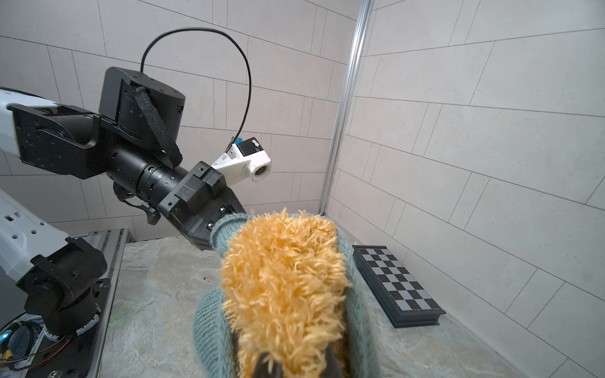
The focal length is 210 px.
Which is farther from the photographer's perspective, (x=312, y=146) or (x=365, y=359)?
(x=312, y=146)

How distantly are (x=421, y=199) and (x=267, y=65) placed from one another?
605mm

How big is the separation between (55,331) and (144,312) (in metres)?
0.12

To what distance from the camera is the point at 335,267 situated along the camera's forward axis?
8.5 centimetres

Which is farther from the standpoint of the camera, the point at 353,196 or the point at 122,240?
the point at 353,196

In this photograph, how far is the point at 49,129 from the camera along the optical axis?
0.21 m

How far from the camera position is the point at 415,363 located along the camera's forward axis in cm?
42.0

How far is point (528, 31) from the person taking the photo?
0.42 meters

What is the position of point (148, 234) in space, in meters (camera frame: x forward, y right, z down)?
(0.684, -0.459, 0.090)

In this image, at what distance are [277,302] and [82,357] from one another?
0.46 meters

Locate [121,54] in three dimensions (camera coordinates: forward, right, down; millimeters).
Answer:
(511, -407, -338)

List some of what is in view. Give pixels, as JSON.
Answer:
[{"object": "fur", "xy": [284, 277]}]

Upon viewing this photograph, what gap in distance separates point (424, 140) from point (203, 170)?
612 mm

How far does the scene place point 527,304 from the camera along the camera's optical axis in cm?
44.2

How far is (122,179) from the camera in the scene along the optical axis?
0.25 m

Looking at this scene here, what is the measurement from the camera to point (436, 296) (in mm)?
593

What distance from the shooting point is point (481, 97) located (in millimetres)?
484
